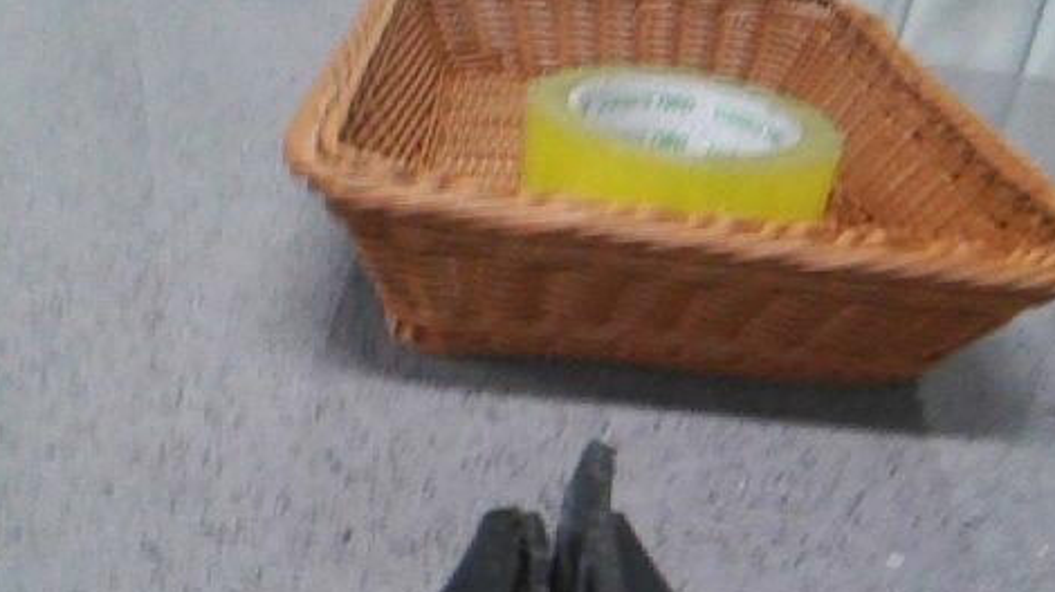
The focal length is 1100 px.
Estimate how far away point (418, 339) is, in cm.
33.6
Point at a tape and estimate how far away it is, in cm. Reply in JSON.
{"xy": [631, 115], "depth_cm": 41.7}
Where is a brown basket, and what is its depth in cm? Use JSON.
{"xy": [670, 301], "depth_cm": 31.4}
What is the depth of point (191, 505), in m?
0.266
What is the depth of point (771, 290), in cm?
30.5
